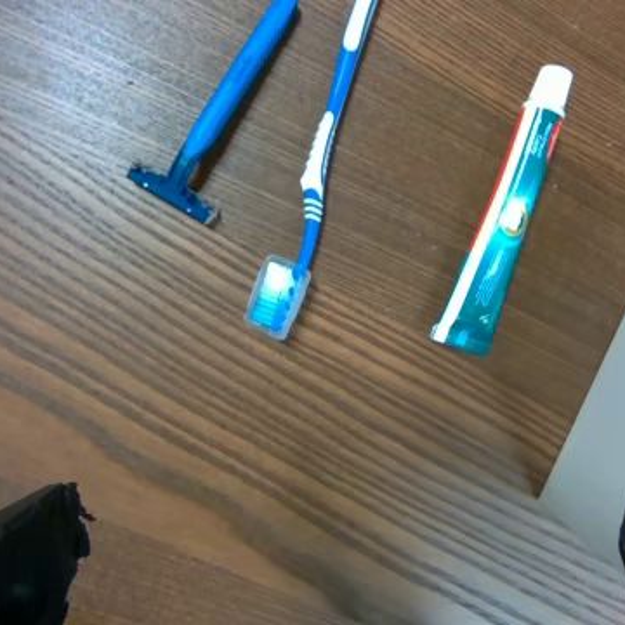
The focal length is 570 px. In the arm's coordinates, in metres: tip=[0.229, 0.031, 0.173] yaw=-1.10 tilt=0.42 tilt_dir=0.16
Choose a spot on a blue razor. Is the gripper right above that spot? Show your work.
Blue razor: pixel (167, 184)
Where the gripper would land: (301, 359)
Offset right in the picture ≈ -0.062 m
Offset up in the picture ≈ 0.083 m
Picture right, in the arm's axes = (cos(yaw), sin(yaw)) = (cos(-1.10), sin(-1.10)) = (0.454, -0.891)
Picture up, in the arm's axes = (-sin(yaw), cos(yaw)) = (0.891, 0.454)
Move = offset right × picture right + offset up × picture up = -0.062 × (0.454, -0.891) + 0.083 × (0.891, 0.454) = (0.046, 0.093) m
Goal = tip + move = (0.229, 0.031) + (0.046, 0.093) = (0.275, 0.124) m
Distance to move = √(0.046² + 0.093²) = 0.104 m
Lined up (within 0.02 m)? 0.104 ≥ 0.02, so no
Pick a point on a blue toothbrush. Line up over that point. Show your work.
Blue toothbrush: pixel (282, 280)
Where the gripper would land: (301, 359)
Offset right in the picture ≈ -0.010 m
Offset up in the picture ≈ 0.040 m
Picture right, in the arm's axes = (cos(yaw), sin(yaw)) = (cos(-1.10), sin(-1.10)) = (0.454, -0.891)
Picture up, in the arm's axes = (-sin(yaw), cos(yaw)) = (0.891, 0.454)
Move = offset right × picture right + offset up × picture up = -0.010 × (0.454, -0.891) + 0.040 × (0.891, 0.454) = (0.031, 0.027) m
Goal = tip + move = (0.229, 0.031) + (0.031, 0.027) = (0.260, 0.058) m
Distance to move = √(0.031² + 0.027²) = 0.041 m
Lined up already (within 0.02 m)? 0.041 ≥ 0.02, so no
